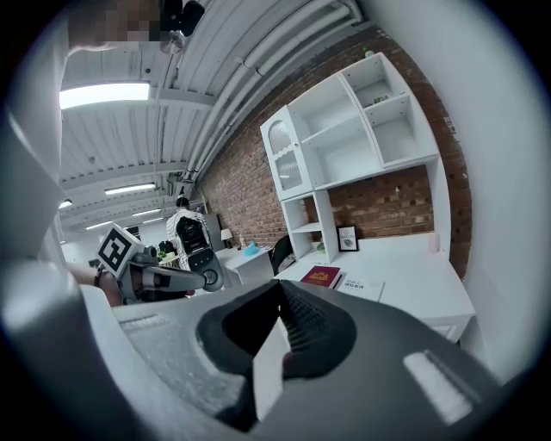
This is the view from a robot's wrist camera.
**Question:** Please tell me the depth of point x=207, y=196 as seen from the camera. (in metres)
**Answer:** It's roughly 2.969 m from the lens.

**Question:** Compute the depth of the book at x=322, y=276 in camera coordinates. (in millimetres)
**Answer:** The camera is 620 mm from the book at x=322, y=276.

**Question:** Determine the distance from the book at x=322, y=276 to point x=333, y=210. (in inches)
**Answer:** ~23.9 in

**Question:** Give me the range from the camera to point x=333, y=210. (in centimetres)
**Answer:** It's roughly 104.3 cm from the lens.

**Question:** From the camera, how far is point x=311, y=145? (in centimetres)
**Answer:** The camera is 85.0 cm from point x=311, y=145.

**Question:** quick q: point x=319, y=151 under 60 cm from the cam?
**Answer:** no

